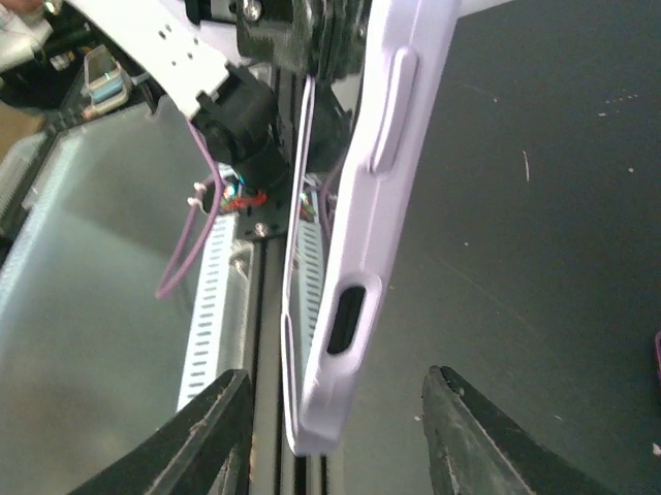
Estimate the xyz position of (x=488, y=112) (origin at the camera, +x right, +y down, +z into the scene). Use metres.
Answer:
(0.196, -0.165, 0.487)

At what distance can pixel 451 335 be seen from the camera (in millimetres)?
359

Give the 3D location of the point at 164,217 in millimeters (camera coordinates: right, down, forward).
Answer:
(-232, -45, 578)

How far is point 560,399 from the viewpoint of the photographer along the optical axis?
1.004 ft

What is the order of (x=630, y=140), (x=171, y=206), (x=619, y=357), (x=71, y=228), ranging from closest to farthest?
(x=619, y=357) < (x=630, y=140) < (x=171, y=206) < (x=71, y=228)

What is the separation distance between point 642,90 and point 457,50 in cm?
23.7

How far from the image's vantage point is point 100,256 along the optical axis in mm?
579

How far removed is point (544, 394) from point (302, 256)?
10.57 inches

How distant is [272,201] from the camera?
507 millimetres

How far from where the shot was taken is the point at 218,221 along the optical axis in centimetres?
53.3

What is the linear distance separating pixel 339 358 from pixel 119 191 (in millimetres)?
673

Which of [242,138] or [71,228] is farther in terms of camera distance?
[71,228]

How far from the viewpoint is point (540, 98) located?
47.1cm

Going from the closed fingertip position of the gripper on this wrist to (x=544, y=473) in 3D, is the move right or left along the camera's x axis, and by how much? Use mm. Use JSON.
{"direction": "right", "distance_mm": 26}

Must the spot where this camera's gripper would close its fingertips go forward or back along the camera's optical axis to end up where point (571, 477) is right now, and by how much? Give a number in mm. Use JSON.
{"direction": "back", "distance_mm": 44}

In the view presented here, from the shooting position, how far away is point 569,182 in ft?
1.316

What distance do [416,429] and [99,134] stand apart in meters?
0.781

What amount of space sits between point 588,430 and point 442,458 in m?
0.282

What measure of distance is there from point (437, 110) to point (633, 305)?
31.3 cm

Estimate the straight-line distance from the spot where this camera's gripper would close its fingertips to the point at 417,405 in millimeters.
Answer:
271

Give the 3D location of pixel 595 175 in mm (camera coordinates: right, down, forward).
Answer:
(267, -72, 396)

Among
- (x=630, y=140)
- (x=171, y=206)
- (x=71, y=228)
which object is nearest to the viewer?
(x=630, y=140)

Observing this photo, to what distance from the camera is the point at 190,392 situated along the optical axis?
412 millimetres

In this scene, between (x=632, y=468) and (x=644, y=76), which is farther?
(x=644, y=76)

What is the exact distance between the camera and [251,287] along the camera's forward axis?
0.458m

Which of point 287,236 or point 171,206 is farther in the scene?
point 171,206

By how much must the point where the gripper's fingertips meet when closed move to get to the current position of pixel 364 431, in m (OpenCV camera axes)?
(0.029, 0.121, 0.244)
